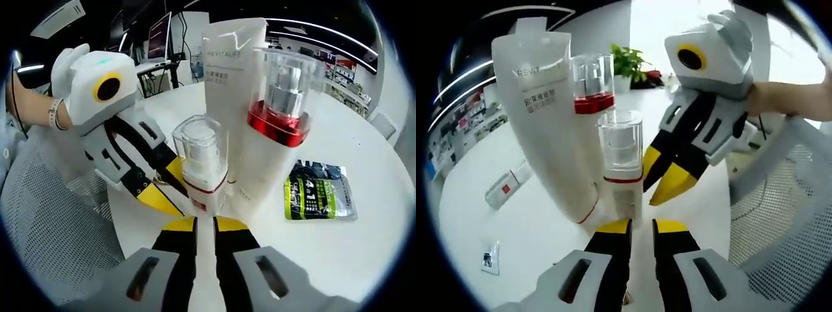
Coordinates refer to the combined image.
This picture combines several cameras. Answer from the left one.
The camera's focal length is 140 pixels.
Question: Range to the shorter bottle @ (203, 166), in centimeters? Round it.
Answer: 8 cm.

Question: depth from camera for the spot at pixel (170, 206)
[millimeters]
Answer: 119 mm.

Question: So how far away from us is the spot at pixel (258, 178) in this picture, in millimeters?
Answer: 93 mm.

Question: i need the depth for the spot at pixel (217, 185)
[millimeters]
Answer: 91 mm.

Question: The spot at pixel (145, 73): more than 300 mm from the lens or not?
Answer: Yep.

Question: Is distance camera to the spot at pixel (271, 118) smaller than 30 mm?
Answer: Nope.

